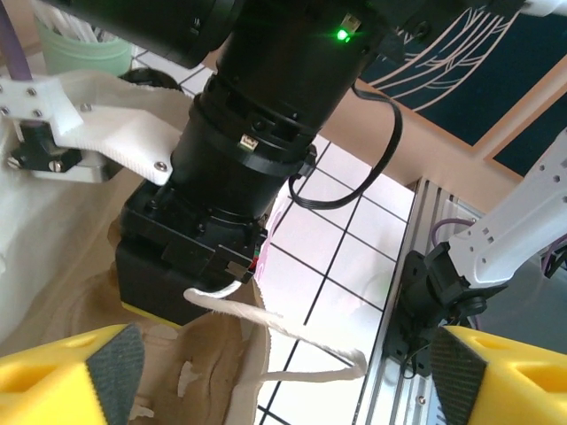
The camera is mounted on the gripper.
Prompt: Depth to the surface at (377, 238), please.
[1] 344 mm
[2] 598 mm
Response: [2] 598 mm

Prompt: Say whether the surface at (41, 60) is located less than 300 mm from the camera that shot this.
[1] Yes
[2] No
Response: [2] No

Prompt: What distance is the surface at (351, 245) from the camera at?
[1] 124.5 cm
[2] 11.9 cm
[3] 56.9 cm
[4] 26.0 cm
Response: [3] 56.9 cm

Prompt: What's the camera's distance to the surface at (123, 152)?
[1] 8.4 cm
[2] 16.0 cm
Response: [2] 16.0 cm

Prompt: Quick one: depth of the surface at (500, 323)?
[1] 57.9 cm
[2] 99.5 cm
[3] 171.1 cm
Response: [1] 57.9 cm

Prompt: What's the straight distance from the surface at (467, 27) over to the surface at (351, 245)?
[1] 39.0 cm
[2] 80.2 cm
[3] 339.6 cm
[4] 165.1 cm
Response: [1] 39.0 cm

